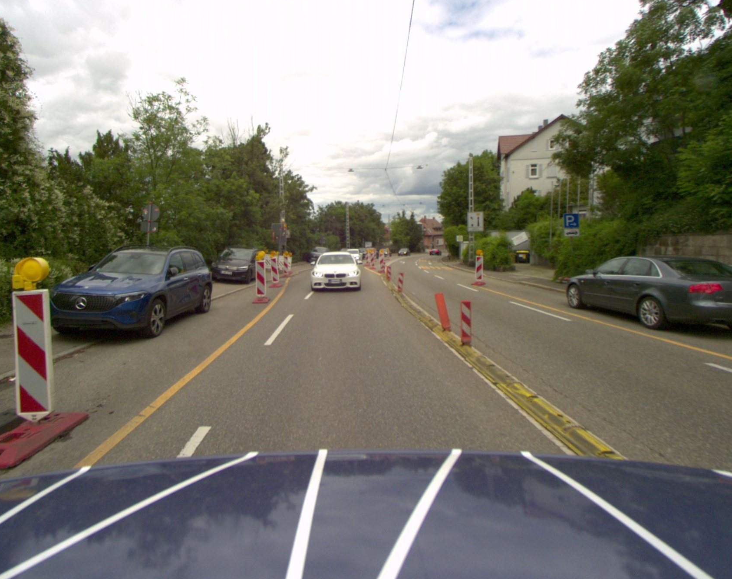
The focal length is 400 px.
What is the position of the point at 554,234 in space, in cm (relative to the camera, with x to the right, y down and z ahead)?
(1466, -445, 3288)

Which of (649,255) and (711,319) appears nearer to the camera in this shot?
(711,319)

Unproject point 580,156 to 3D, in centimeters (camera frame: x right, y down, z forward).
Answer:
(763, -486, 1485)

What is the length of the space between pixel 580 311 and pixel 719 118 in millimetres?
7066

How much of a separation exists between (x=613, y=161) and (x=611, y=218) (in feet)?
46.1

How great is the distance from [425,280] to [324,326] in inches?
520

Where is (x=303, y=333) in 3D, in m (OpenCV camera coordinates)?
(-1.31, 0.85, 7.97)

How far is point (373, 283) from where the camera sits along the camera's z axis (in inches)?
750

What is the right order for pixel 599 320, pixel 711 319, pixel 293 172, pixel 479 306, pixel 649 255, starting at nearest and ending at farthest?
pixel 711 319 → pixel 599 320 → pixel 479 306 → pixel 649 255 → pixel 293 172

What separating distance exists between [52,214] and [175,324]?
6.62 meters

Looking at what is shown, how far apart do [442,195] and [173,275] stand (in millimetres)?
47793

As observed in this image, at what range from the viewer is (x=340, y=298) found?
13.2 m

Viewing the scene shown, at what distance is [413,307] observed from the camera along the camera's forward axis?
36.5 ft

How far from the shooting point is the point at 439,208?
54.4 meters

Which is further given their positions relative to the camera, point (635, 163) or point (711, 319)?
point (635, 163)

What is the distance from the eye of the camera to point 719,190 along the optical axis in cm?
1029

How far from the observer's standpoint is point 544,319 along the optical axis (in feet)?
32.1

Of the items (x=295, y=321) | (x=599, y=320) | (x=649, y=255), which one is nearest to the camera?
(x=295, y=321)

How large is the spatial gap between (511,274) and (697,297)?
17.7 meters

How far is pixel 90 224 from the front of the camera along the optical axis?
13.3 metres

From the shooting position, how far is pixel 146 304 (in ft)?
21.5

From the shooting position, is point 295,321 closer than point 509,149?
Yes

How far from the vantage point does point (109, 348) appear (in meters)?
6.71
